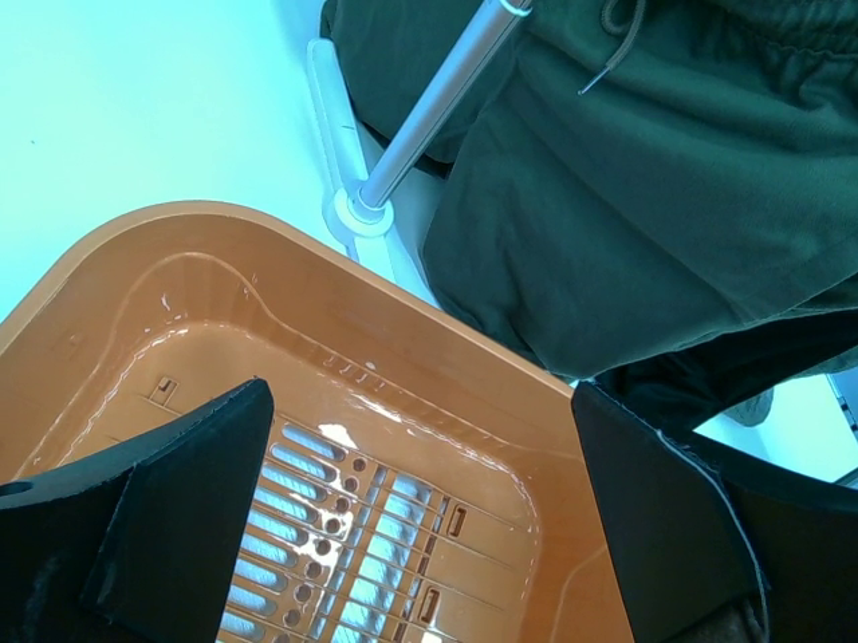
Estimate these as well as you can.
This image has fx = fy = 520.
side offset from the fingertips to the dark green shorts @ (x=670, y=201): Right by 13.6 centimeters.
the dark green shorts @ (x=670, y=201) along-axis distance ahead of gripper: 16.3 centimeters.
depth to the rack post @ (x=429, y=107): 34.3 centimeters.
